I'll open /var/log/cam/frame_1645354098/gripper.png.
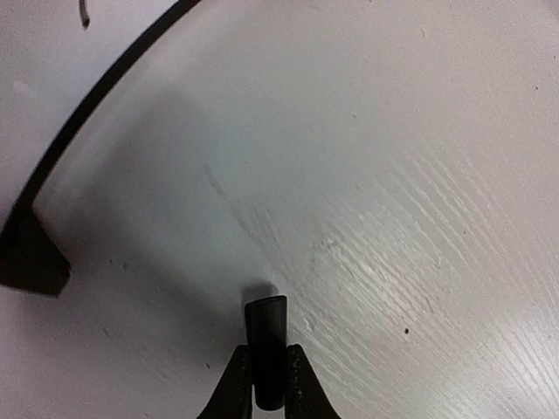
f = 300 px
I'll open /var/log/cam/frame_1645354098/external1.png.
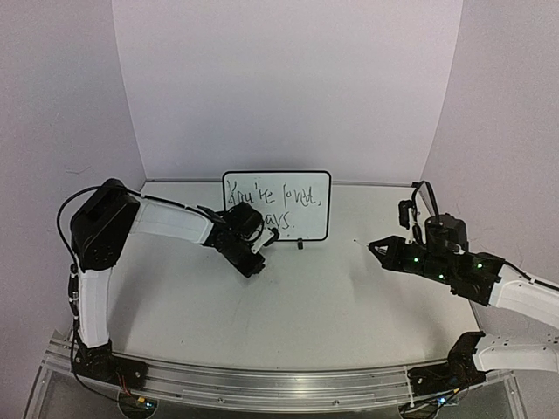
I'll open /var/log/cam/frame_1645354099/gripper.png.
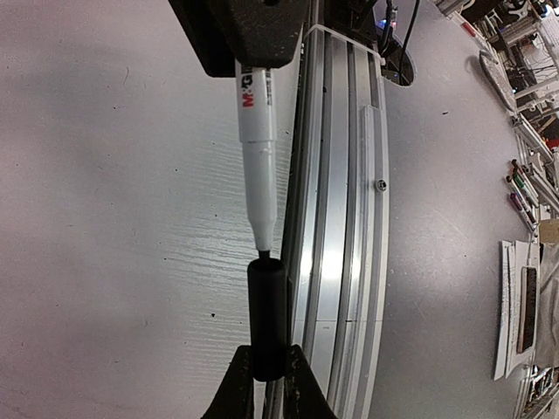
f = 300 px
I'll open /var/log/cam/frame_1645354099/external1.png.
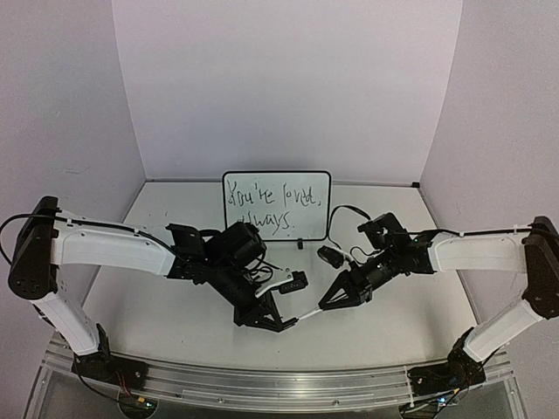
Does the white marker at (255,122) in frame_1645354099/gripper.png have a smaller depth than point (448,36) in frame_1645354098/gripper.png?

yes

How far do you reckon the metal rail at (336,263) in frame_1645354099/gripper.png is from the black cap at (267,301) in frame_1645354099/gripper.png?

16.3 cm

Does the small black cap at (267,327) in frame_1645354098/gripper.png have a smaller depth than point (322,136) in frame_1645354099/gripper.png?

yes

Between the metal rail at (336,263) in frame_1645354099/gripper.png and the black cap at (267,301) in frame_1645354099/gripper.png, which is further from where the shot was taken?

the metal rail

